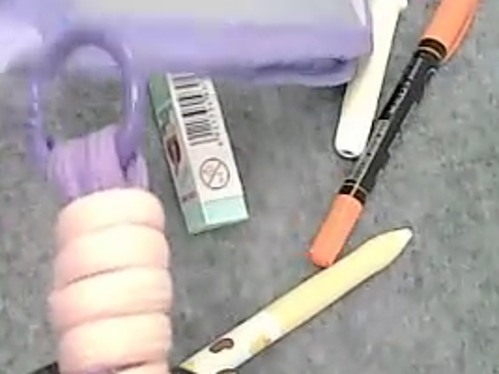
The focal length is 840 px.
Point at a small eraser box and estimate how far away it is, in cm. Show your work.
Pixel: (200, 154)
Opposite edges: (177, 75), (218, 226)
Apparent size = √((218 - 177)² + (226 - 75)²) = 156 px
Physical size ≈ 4.9 cm
Depth = focal length × physical size / apparent size = 840 × 4.9 / 156 = 26.4 cm
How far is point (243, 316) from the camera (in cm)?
27.7
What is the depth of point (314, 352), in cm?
28.6
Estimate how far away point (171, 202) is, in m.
0.273
